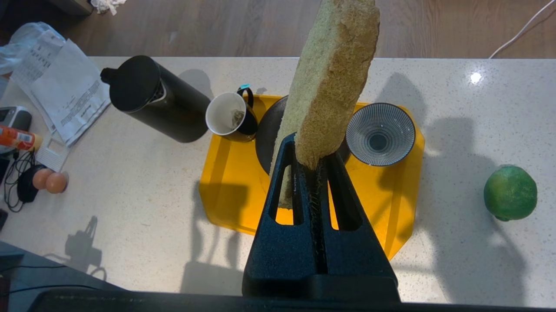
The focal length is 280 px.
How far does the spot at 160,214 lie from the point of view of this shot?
The camera sees the spot at 160,214 at a depth of 66.7 cm.

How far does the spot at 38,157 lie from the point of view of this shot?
The camera sees the spot at 38,157 at a depth of 85.1 cm.

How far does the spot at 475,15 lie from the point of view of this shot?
The camera sees the spot at 475,15 at a depth of 141.9 cm.

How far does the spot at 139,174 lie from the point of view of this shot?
The camera sees the spot at 139,174 at a depth of 71.6 cm.

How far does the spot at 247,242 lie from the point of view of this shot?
The camera sees the spot at 247,242 at a depth of 58.0 cm.

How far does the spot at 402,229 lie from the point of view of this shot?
The camera sees the spot at 402,229 at a depth of 47.0 cm.

